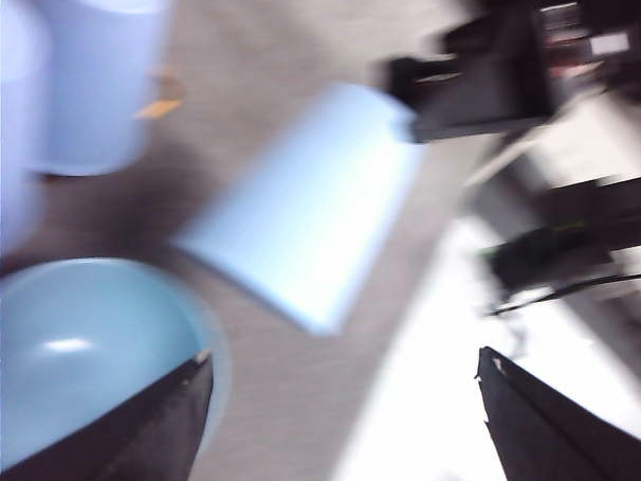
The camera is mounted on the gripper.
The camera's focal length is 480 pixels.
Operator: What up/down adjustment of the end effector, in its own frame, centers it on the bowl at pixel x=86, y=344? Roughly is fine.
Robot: down: 8 cm
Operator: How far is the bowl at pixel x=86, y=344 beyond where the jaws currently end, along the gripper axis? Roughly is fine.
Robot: approximately 13 cm
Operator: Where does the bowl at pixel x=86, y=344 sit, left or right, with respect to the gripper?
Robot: left
